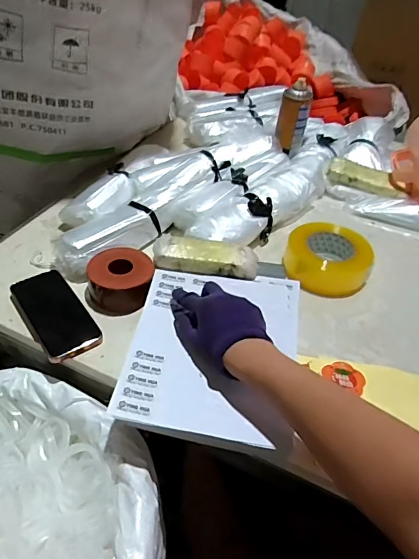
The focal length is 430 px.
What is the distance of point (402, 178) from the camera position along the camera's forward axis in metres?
0.92

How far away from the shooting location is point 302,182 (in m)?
0.89

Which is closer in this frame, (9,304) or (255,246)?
(9,304)

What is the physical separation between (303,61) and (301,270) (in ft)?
4.97

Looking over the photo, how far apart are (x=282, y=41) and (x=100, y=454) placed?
1.86 metres

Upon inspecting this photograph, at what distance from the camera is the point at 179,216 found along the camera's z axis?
2.525 ft

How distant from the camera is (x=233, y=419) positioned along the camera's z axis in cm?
48.5

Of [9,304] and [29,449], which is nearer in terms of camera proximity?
[29,449]

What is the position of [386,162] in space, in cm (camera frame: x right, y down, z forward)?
(39.3, -26.1, 99.0)

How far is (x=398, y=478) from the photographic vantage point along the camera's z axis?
0.36 metres

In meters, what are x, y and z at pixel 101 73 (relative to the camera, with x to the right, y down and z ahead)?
(-0.205, -0.389, 0.809)

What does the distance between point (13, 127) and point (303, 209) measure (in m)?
0.58

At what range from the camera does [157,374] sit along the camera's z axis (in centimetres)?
52.0

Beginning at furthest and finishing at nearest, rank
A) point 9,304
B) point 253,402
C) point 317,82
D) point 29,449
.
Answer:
1. point 317,82
2. point 9,304
3. point 29,449
4. point 253,402

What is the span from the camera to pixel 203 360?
52.8 cm

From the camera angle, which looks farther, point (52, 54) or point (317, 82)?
point (317, 82)

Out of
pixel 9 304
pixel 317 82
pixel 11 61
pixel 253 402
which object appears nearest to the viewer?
pixel 253 402

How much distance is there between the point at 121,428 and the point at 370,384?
322 millimetres

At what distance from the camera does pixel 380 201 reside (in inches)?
35.40

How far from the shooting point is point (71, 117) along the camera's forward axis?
84.2cm

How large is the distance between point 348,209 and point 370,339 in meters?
0.36

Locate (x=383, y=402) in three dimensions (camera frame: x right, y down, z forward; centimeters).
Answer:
(21.8, 15.4, 55.4)

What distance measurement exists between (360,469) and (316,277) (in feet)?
1.30
